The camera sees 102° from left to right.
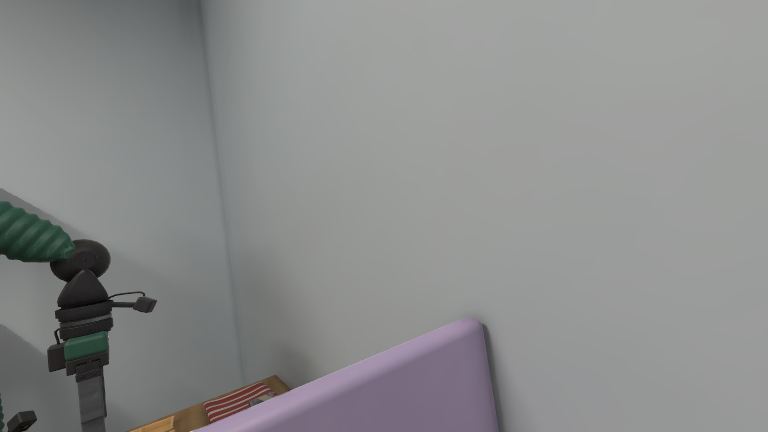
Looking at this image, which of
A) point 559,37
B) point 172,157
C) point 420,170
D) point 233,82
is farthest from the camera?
point 172,157

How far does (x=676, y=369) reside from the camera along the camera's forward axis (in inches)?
8.39

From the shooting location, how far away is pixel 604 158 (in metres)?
0.236

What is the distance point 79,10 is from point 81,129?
0.509 meters

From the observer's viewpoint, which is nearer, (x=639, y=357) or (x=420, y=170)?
(x=639, y=357)

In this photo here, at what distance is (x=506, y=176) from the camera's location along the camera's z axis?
30.3 cm

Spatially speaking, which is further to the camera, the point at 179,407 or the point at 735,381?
the point at 179,407

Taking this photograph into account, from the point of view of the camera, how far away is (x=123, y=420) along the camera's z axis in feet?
4.027

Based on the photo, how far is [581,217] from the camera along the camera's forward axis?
25.2 centimetres

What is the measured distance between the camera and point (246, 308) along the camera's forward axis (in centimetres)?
131.7

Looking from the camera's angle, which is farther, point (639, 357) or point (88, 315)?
point (88, 315)

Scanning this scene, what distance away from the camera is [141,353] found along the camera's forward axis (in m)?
1.283

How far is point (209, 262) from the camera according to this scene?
146.2cm

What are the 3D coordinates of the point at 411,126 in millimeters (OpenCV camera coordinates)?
(35, -115, 405)

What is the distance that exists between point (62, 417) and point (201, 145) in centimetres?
116.2

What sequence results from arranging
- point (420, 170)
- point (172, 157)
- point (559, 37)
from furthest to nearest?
1. point (172, 157)
2. point (420, 170)
3. point (559, 37)

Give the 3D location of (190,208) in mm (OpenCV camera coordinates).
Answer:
(-888, -34, 1445)

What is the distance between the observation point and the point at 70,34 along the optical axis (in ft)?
4.192

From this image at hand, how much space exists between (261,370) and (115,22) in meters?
1.601

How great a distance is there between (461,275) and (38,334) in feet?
5.161

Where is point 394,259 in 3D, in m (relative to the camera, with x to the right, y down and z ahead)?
(0.015, 0.063, 0.458)

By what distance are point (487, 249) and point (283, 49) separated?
682 mm

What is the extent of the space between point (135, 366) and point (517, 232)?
1600 mm
